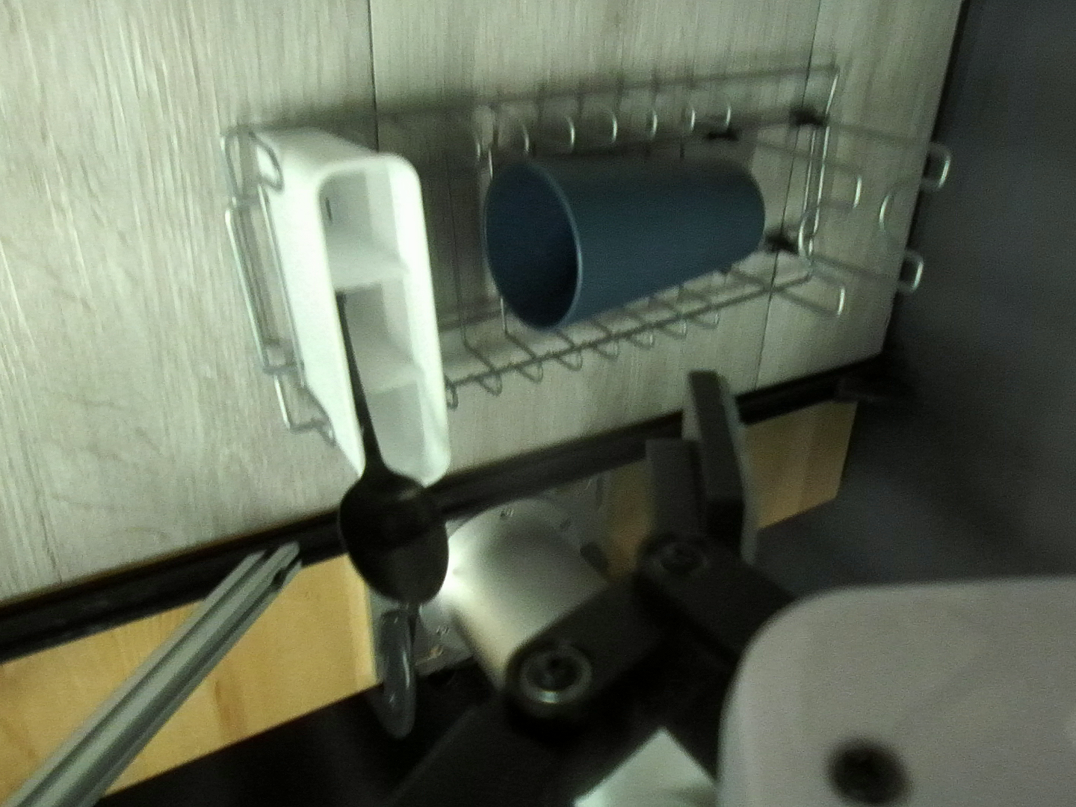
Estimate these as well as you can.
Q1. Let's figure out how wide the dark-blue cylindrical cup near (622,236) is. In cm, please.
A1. Approximately 7.6 centimeters.

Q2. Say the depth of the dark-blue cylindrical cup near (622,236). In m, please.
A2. Approximately 0.402 meters.

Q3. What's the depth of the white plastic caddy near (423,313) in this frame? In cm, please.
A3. Approximately 35.3 centimeters.

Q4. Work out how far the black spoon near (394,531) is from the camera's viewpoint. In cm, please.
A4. Approximately 32.0 centimeters.

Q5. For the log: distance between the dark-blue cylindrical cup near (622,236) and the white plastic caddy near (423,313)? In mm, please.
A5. Approximately 109 millimeters.

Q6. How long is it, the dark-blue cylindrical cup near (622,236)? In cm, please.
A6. Approximately 16.1 centimeters.

